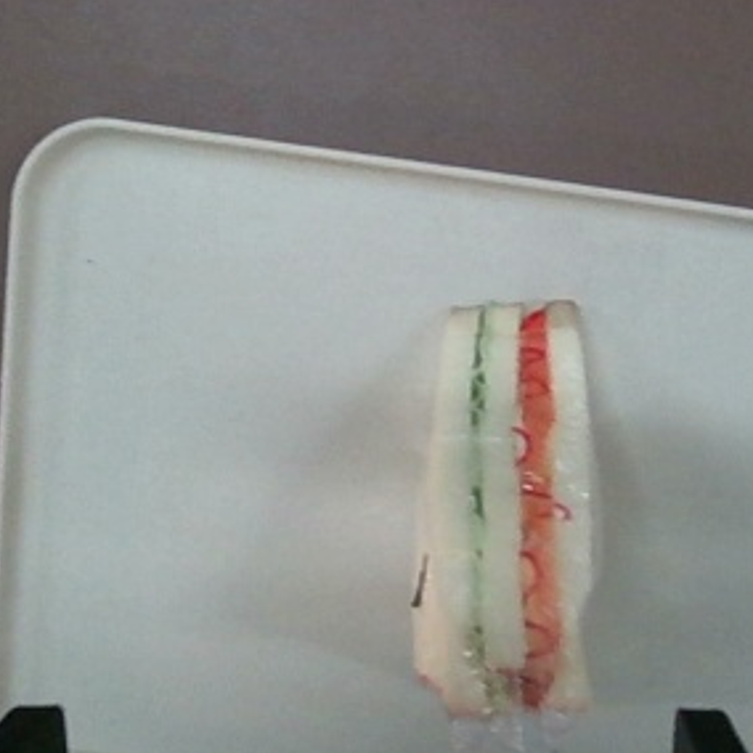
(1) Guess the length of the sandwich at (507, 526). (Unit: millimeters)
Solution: 143 mm end to end.
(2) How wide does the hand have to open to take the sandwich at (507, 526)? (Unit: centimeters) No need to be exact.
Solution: I'd put it at 6 cm.
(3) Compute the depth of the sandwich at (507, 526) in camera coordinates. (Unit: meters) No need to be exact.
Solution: The depth is 0.34 m.
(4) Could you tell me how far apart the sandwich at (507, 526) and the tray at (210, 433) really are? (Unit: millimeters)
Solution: Estimated: 124 mm.
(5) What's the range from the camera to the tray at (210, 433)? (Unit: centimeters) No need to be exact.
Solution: I'd estimate 39 cm.
